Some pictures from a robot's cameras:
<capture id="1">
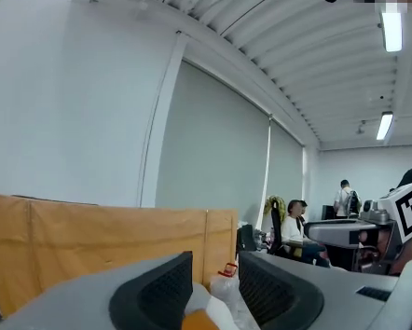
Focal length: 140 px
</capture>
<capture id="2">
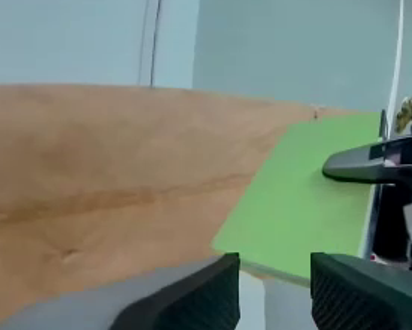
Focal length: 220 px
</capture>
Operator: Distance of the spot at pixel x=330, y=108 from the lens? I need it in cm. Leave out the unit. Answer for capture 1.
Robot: 200.8
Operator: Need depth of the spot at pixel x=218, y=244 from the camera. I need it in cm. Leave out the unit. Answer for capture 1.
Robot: 115.4
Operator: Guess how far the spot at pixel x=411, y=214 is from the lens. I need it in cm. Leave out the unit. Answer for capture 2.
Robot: 11.3
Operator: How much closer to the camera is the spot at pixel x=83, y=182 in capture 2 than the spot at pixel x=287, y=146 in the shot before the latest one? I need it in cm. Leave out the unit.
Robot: 213.2
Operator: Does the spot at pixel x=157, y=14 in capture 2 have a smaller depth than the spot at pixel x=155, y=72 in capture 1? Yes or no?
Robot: yes
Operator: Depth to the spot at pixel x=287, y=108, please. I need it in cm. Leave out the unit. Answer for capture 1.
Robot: 222.9
